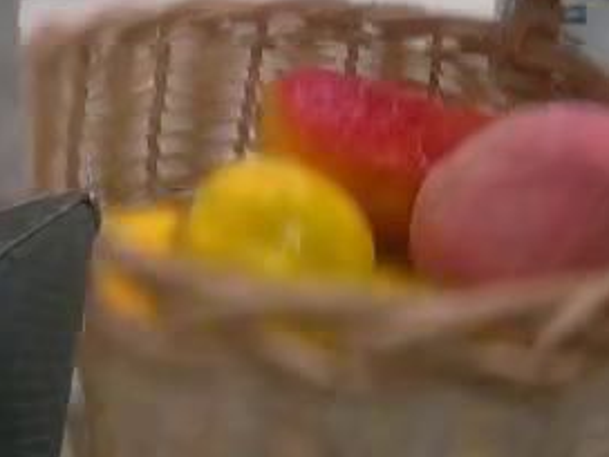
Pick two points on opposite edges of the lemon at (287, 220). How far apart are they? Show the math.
Physical size ≈ 4.9 cm
Edge pixels: (193, 197), (372, 242)
Size in the image = √((372 - 193)² + (242 - 197)²) = 185 px
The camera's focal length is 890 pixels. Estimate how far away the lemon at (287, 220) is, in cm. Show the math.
Distance from the camera = focal length × physical size / size in the image = 890 × 4.9 / 185 = 23.6 cm
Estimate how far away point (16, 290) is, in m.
0.076
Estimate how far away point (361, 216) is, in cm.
24.7
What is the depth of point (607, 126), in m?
0.208
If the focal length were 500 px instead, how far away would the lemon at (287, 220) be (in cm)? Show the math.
Distance from the camera = focal length × physical size / size in the image = 500 × 4.9 / 185 = 13.2 cm
